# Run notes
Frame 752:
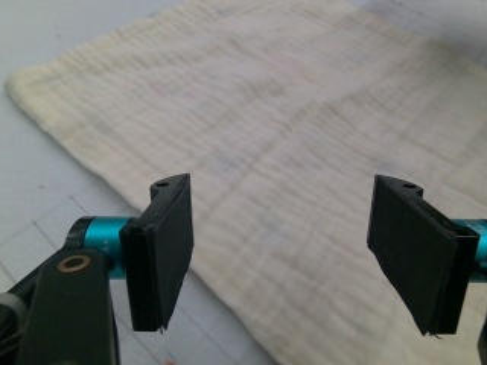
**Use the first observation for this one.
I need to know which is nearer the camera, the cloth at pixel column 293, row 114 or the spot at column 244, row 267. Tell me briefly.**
It looks like the spot at column 244, row 267 is nearer.

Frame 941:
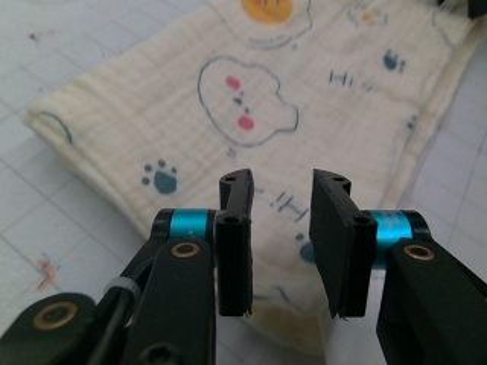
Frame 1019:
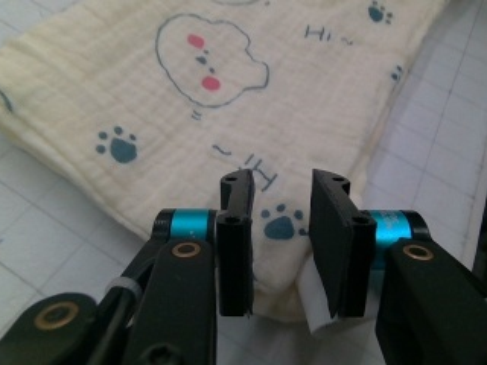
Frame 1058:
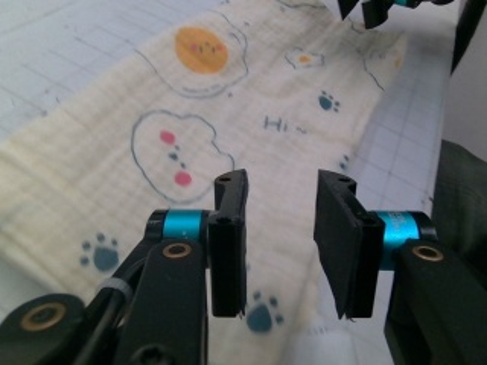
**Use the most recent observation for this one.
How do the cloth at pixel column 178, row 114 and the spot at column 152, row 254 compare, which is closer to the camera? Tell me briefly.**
The spot at column 152, row 254 is the nearer one.

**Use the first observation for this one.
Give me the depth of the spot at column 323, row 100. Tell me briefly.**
232 mm.

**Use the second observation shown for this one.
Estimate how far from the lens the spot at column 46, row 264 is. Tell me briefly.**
The spot at column 46, row 264 sits about 117 mm away.

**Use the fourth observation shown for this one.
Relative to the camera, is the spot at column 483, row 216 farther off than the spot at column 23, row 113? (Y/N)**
Y

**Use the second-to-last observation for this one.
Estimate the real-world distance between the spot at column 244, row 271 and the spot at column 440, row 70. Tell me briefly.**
It's about 176 mm.

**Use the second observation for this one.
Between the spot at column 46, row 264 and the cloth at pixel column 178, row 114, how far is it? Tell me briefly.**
Estimated: 86 mm.

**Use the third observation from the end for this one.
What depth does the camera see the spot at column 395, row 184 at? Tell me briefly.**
Maybe 157 mm.

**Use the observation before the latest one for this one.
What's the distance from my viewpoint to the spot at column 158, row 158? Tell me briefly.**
Estimated at 131 mm.

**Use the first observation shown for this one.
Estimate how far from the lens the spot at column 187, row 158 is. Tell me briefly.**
Roughly 189 mm.

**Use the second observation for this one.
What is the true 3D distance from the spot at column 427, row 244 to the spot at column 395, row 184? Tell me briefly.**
My estimate is 91 mm.

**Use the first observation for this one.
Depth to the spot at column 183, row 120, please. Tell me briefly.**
206 mm or so.

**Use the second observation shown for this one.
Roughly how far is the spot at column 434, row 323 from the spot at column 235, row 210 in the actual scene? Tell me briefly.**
The distance is about 44 mm.

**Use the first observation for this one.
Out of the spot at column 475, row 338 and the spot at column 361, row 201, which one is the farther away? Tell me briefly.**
That's the spot at column 361, row 201.

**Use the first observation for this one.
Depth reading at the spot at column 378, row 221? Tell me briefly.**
The spot at column 378, row 221 sits about 100 mm away.

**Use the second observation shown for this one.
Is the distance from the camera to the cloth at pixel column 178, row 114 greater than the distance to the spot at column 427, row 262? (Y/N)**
Y

